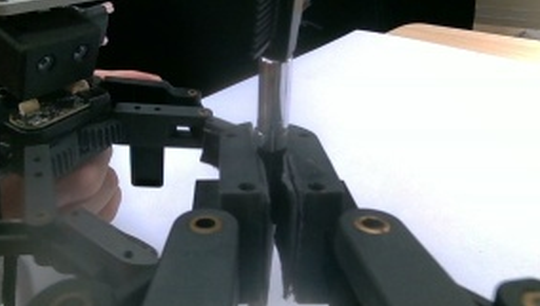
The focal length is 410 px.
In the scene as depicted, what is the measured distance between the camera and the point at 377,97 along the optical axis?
430 mm

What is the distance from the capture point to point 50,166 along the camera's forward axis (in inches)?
6.16

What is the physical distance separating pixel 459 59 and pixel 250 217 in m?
0.45

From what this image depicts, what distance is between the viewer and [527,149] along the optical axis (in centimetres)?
31.7

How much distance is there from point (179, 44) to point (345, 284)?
114.2 cm

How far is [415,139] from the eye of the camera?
355 mm

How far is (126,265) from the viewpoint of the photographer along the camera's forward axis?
11.8 centimetres

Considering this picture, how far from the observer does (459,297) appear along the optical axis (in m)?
0.06

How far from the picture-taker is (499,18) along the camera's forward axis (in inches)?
62.11

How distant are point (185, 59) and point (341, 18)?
2.522ft

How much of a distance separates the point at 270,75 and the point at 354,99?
36.5 cm

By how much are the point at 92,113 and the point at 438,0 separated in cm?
135.2

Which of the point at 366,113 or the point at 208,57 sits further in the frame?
the point at 208,57

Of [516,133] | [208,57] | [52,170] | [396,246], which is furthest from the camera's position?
[208,57]

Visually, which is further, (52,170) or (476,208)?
(476,208)

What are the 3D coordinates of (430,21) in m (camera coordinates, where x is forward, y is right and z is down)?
(1.379, 0.520, -0.429)

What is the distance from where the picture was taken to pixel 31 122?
170mm

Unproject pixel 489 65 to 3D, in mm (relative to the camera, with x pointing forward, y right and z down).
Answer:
(437, 221, -89)

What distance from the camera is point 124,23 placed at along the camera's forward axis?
1033 millimetres

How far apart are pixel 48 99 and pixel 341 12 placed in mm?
1599

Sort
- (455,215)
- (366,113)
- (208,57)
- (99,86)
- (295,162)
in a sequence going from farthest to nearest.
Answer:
(208,57) → (366,113) → (455,215) → (99,86) → (295,162)

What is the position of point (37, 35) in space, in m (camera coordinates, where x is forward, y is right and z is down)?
(0.166, -0.100, -0.051)

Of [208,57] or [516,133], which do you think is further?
[208,57]
